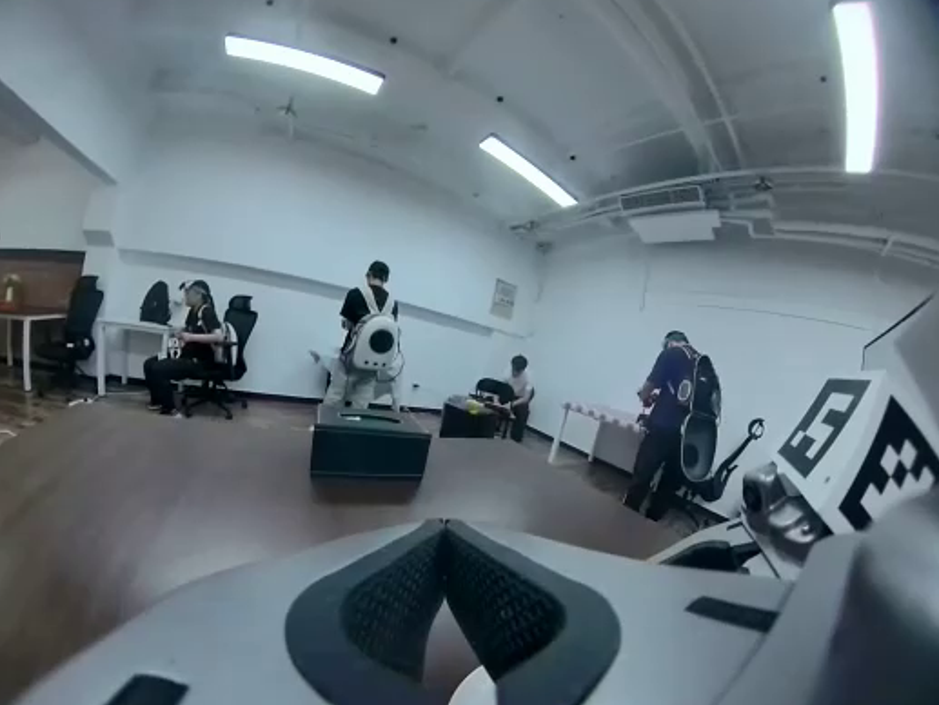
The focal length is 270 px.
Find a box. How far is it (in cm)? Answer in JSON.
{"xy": [353, 442], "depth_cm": 47.3}
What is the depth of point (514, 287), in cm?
448.1
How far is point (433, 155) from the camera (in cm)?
296.3
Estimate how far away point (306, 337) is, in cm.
328.7
